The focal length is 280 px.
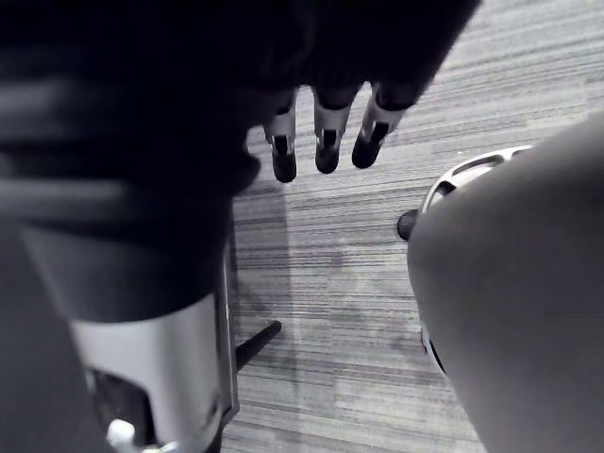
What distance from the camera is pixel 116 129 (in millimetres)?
45

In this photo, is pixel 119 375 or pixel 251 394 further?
pixel 251 394

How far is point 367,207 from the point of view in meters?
0.624

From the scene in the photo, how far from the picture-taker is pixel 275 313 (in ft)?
2.346

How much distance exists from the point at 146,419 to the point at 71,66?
7.5cm

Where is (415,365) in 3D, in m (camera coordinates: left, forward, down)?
(-0.255, 0.597, 0.270)

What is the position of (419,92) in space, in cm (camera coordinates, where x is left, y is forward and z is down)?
(-4.0, 9.1, -4.6)

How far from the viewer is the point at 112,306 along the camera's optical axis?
0.060 m

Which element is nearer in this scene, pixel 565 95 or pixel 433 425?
pixel 565 95

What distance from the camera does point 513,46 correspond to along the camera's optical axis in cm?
51.5

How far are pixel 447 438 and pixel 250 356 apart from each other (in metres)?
0.432

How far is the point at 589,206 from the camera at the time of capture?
105 millimetres

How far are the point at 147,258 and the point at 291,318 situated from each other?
67.0 cm

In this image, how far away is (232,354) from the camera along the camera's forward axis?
45.0cm

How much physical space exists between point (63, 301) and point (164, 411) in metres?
0.035

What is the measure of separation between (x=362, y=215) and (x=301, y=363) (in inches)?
15.03

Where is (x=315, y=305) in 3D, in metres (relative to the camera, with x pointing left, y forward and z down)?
(-0.053, 0.676, 0.163)

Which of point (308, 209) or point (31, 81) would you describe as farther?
point (308, 209)

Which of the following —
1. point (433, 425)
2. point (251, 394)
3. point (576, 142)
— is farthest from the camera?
point (251, 394)

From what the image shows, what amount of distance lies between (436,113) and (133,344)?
653 mm

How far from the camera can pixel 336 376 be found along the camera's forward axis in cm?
66.0

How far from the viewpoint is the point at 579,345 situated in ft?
0.360

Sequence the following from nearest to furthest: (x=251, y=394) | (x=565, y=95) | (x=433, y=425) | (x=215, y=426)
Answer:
(x=215, y=426) < (x=565, y=95) < (x=433, y=425) < (x=251, y=394)
